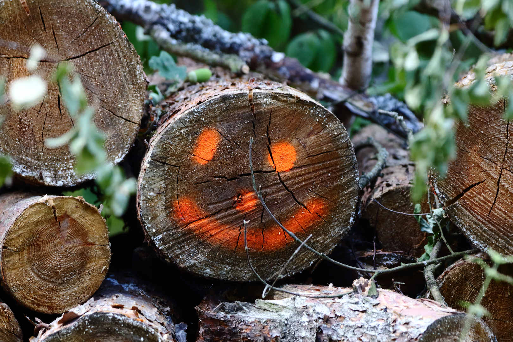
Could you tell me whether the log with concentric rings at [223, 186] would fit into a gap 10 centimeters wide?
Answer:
nope
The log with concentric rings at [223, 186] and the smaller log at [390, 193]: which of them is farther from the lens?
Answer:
The smaller log is farther.
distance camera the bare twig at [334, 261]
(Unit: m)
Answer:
The depth is 0.617 meters.
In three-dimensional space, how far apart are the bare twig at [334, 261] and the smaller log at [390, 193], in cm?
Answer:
17.3 centimeters
